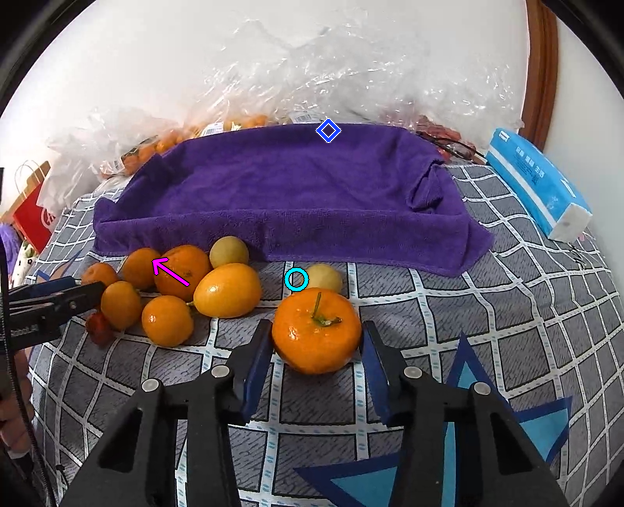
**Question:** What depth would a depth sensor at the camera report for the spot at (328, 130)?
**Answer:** Its depth is about 27.9 centimeters.

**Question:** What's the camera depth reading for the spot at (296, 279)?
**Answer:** That's 15.9 centimeters.

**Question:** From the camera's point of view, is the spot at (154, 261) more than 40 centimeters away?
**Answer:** Nope.

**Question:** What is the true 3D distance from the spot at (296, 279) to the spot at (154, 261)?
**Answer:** It's about 10.9 centimeters.

